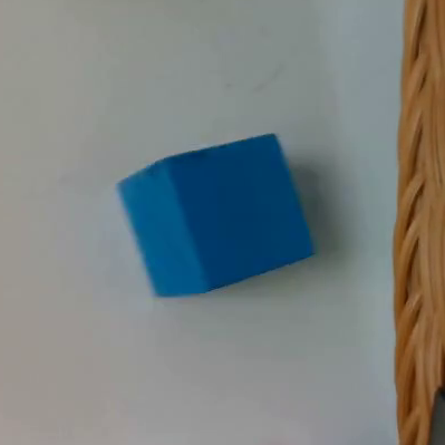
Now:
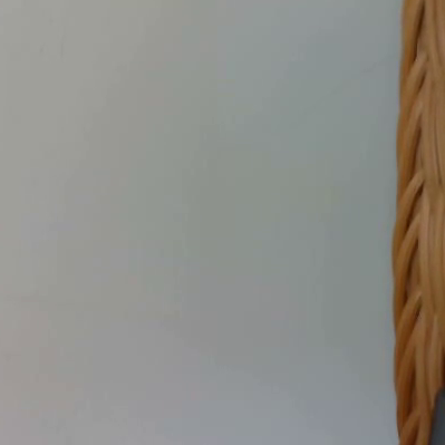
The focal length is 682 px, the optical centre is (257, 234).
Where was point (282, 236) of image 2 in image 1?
out of view
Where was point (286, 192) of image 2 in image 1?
out of view
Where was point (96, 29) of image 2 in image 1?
out of view
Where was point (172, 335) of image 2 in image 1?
out of view
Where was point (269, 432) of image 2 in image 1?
out of view
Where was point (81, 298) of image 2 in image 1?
out of view
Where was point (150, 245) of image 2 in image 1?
out of view
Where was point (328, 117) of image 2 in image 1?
out of view
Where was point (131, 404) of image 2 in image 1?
out of view
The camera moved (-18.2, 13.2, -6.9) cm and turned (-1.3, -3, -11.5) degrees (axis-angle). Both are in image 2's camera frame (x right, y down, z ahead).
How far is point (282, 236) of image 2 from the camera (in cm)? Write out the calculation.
In image 1: out of view, so can't triangulate
Depth ≈ 28.7 cm
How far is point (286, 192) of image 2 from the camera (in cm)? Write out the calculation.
In image 1: out of view, so can't triangulate
Depth ≈ 28.8 cm
